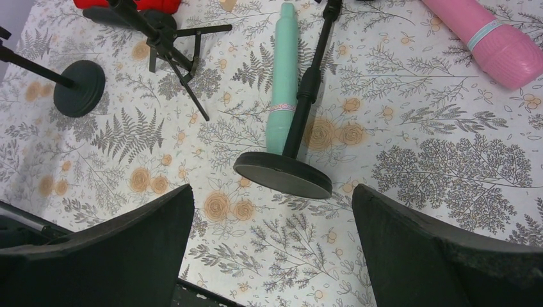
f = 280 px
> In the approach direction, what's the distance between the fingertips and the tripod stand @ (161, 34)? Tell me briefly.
The tripod stand @ (161, 34) is 268 millimetres ahead.
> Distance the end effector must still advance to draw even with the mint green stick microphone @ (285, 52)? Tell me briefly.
261 millimetres.
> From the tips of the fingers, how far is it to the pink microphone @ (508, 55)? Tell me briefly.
Close to 293 millimetres.
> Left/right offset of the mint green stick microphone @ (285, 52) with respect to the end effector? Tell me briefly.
Should be 16 millimetres right.
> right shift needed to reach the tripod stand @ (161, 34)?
no
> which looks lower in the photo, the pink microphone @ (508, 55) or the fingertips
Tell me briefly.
The fingertips are lower in the photo.
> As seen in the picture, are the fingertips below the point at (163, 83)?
Yes.
